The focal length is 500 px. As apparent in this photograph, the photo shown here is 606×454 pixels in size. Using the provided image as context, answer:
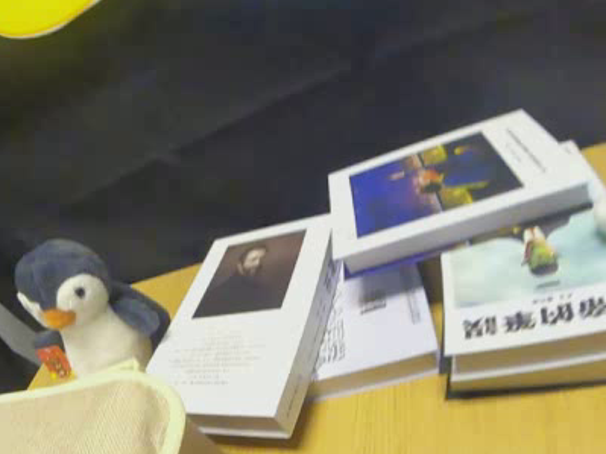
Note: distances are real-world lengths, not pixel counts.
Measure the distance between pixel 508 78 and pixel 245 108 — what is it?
1.261 feet

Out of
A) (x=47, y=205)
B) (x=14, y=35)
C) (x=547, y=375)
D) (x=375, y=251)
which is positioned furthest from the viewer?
(x=47, y=205)

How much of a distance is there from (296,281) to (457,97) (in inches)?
15.65

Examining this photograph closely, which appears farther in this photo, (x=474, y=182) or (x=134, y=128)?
(x=134, y=128)

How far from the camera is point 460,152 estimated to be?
1.671ft

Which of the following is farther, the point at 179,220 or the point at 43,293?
the point at 179,220

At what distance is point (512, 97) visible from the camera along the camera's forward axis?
0.644 m

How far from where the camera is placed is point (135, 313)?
19.54 inches

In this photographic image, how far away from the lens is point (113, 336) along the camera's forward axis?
19.40 inches

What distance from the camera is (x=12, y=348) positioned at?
0.977 metres

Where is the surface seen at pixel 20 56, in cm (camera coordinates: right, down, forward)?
(-40.5, -32.8, 65.2)

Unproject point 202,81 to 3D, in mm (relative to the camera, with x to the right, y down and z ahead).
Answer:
(-127, -241, 681)

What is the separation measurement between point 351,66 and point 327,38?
0.172 ft

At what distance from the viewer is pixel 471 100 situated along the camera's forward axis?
66.2 cm

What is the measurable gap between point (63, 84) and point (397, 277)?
0.577 m

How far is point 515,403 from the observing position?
348 mm

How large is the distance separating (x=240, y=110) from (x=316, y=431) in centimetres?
50.6

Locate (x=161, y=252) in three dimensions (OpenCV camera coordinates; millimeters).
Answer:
(-249, 51, 859)

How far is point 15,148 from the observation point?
2.460 feet

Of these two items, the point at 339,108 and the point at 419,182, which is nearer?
the point at 419,182

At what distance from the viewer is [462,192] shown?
448 mm

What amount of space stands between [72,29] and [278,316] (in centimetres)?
55.3

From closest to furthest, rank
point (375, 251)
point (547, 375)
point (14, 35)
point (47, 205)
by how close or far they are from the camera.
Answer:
point (547, 375)
point (375, 251)
point (14, 35)
point (47, 205)
